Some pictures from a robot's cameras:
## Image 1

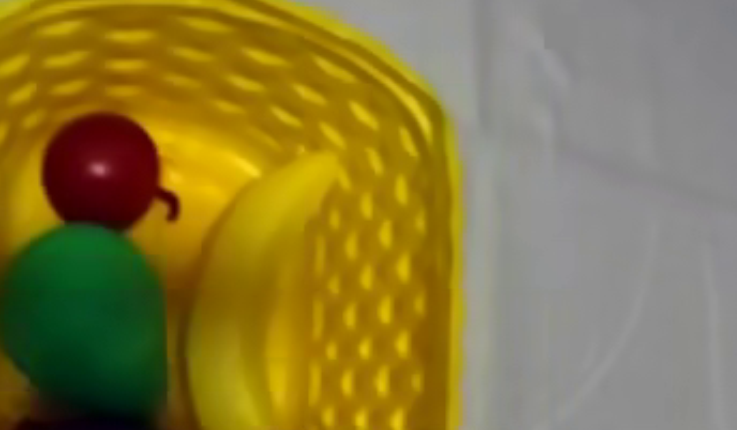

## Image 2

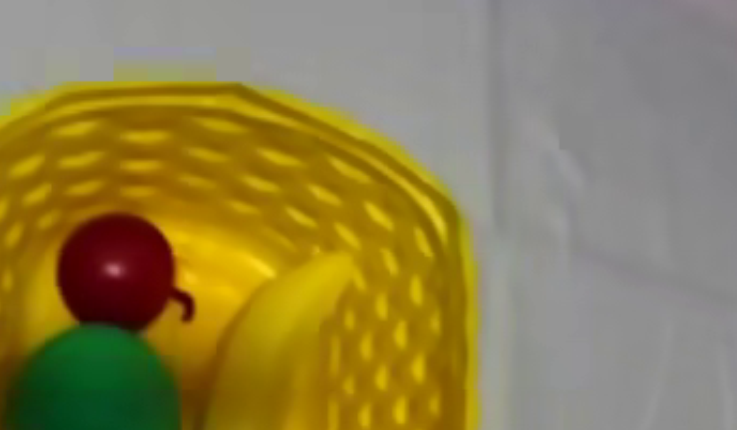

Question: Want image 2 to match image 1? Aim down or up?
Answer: down

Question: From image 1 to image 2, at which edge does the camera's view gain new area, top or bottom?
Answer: top

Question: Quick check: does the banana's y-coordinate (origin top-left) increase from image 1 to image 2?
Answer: yes

